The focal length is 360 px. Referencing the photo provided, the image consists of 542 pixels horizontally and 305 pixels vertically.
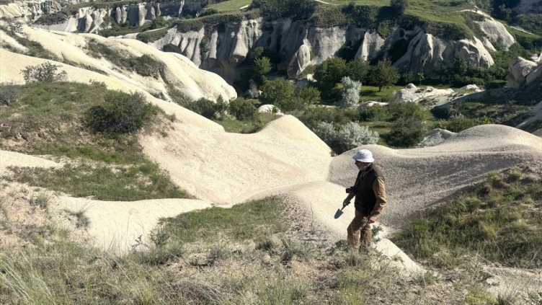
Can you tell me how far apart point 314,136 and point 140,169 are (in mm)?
13668

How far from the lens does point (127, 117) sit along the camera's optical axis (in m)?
17.0

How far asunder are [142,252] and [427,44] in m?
67.9

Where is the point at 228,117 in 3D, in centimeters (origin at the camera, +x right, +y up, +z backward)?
(-418, 350, -3522)

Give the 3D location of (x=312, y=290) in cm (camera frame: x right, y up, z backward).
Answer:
(54, -179, -462)

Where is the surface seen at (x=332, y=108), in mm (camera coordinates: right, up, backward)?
(8148, 5813, -46938)

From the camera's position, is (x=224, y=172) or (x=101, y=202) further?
(x=224, y=172)

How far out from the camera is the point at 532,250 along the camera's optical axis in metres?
7.65

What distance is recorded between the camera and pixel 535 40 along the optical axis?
6944cm

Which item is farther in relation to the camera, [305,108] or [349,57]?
[349,57]

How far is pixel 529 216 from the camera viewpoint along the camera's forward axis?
948cm

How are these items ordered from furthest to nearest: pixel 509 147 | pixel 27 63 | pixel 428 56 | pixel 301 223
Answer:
1. pixel 428 56
2. pixel 27 63
3. pixel 509 147
4. pixel 301 223

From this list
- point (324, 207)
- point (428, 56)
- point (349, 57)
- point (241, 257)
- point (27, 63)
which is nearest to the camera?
point (241, 257)

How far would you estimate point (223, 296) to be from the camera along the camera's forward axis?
4.03 metres

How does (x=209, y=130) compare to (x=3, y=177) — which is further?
(x=209, y=130)

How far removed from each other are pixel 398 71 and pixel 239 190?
56.4 meters

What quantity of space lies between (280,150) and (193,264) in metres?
15.7

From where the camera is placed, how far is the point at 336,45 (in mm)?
76688

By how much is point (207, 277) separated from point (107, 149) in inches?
510

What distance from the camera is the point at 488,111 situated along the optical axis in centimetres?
3934

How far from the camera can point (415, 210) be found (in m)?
13.1

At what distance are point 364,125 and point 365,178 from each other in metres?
32.1

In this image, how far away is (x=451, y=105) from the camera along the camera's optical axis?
138 feet
